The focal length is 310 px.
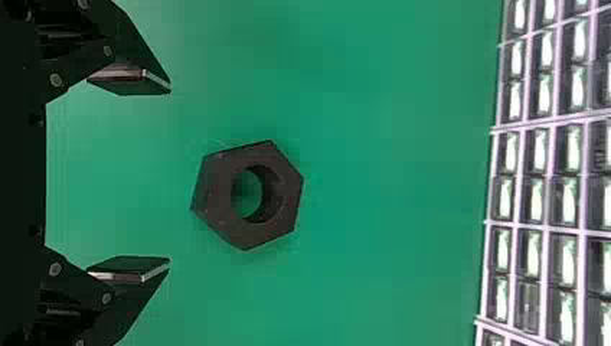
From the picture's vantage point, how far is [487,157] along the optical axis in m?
0.549

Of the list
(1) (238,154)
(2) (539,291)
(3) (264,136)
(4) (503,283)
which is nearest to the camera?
(1) (238,154)

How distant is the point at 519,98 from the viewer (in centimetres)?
52.8

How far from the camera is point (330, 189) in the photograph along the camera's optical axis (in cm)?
37.0

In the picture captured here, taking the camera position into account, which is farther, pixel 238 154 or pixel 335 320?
pixel 335 320

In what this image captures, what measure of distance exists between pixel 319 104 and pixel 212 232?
7.29 inches

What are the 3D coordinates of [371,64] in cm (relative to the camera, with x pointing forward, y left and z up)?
(40.9, -8.4, 14.7)

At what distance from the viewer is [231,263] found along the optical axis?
0.307 meters

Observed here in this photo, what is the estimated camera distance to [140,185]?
269 millimetres

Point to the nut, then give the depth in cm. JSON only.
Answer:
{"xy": [216, 195], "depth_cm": 25.0}

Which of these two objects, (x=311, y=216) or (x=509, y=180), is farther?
(x=509, y=180)

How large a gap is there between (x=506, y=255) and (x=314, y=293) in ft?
1.123

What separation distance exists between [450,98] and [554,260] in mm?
282

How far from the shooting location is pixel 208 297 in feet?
0.970

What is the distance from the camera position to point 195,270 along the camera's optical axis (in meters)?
0.290

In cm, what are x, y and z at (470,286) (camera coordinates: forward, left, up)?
(51.4, -27.2, -18.4)

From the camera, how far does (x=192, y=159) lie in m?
0.291

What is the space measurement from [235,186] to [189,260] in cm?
8.1
